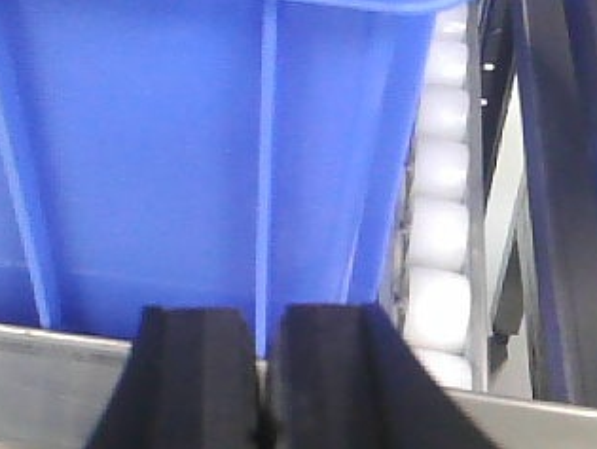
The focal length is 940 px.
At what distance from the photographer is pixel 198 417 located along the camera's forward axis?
9.3 centimetres

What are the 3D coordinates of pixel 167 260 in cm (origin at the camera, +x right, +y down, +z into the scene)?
(-3.8, 1.0, 27.1)

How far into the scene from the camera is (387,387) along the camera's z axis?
0.097 metres

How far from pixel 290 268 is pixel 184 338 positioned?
0.162 meters

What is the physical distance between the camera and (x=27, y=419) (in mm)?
313

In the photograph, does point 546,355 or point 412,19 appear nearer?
point 412,19

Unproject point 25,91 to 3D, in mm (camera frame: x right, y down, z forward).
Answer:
(-68, -33, 229)

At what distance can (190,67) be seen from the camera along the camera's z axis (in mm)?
217

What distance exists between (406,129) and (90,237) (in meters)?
0.097

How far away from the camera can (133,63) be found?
218 mm

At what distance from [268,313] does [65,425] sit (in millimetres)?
83

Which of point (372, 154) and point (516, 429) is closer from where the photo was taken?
point (372, 154)

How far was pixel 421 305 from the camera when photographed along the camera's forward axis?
1.135ft

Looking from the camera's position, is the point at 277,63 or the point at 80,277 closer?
the point at 277,63

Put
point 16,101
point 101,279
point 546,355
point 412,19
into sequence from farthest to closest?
point 546,355 → point 101,279 → point 16,101 → point 412,19

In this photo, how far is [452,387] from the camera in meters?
0.329

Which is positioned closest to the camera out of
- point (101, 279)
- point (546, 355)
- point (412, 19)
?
point (412, 19)

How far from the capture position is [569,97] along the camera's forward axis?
17.59 inches

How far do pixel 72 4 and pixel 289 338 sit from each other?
12.7 cm

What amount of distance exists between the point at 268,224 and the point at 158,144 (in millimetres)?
35

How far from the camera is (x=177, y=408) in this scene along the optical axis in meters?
0.094

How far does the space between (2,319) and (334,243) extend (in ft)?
0.377

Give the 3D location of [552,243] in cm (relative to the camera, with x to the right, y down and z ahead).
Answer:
(10.3, 0.7, 39.2)
